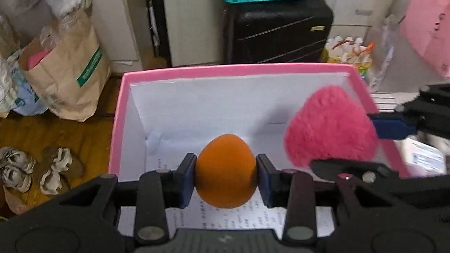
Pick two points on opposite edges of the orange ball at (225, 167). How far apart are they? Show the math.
Physical size ≈ 4.3 cm
Edges: (225, 134), (226, 208)
Apparent size = √((226 - 225)² + (208 - 134)²) = 74 px
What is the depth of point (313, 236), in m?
0.058
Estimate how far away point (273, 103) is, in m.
0.240
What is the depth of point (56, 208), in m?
0.064
